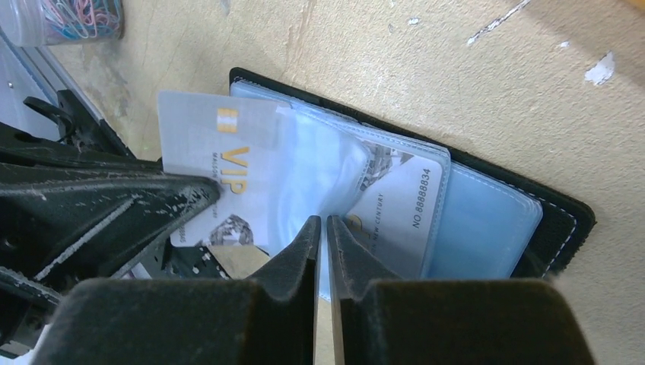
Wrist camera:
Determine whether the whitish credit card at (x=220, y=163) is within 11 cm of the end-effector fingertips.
yes
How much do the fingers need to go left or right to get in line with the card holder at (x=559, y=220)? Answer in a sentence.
The lateral offset of the card holder at (x=559, y=220) from the gripper fingertips is 6.9 cm right.
